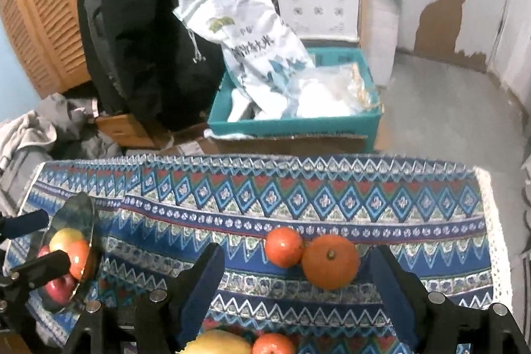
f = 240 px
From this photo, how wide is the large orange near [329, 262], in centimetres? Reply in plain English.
6.0 centimeters wide.
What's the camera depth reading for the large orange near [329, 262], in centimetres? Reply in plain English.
Around 24.0 centimeters.
